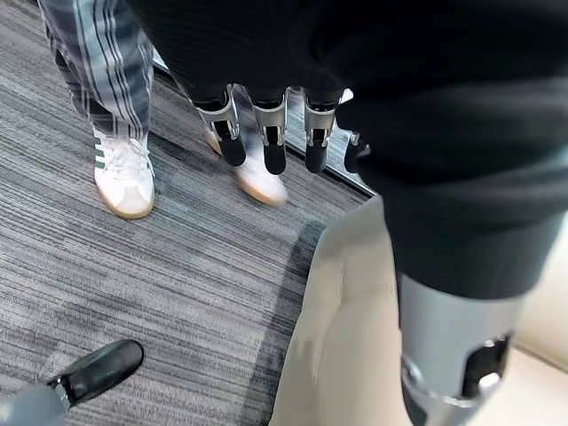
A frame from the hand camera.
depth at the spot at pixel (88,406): 0.47 m.
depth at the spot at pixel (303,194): 0.80 m.
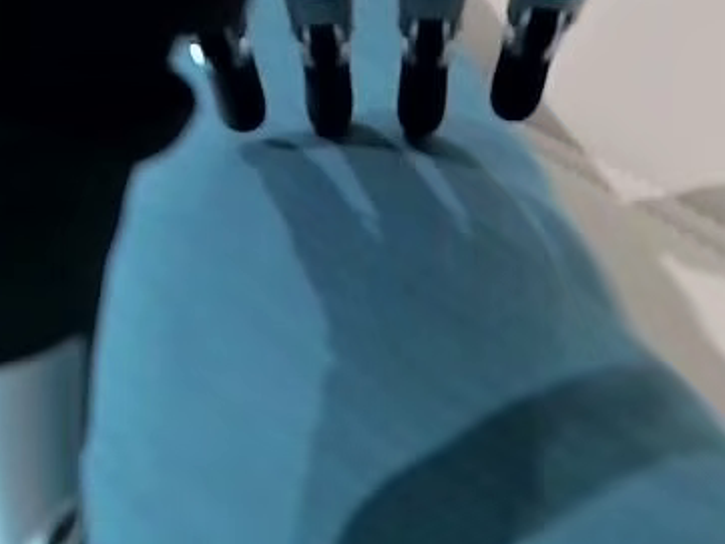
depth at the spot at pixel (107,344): 0.16 m.
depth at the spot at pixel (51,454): 0.07 m.
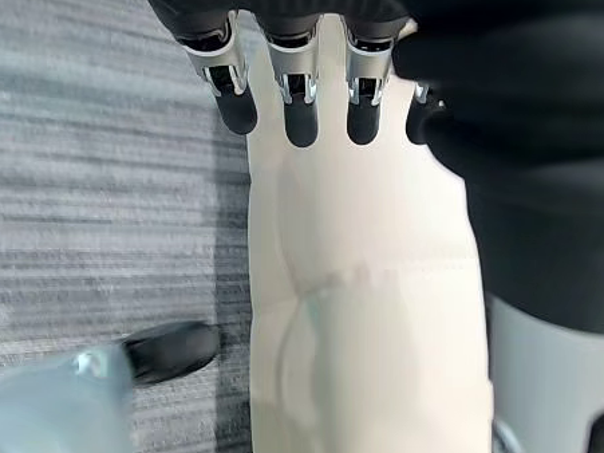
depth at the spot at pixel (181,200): 0.65 m.
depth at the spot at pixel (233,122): 0.18 m.
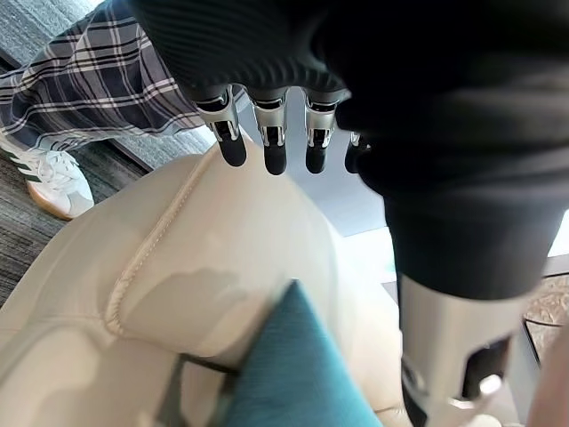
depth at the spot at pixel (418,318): 0.07 m.
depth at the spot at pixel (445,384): 0.07 m.
